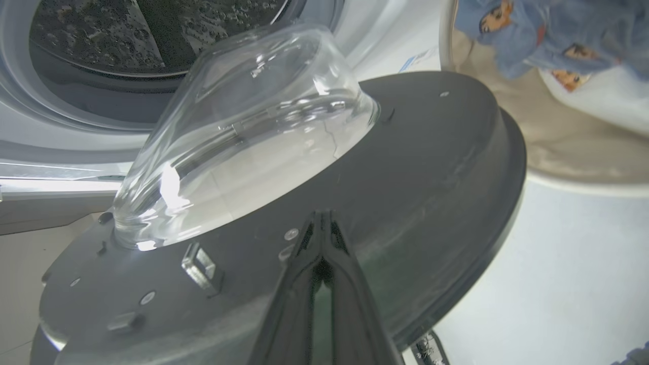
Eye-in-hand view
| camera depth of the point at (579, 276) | 435 mm. |
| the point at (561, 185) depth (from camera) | 286 mm. |
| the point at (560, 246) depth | 460 mm. |
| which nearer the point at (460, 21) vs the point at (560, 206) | The point at (460, 21). |
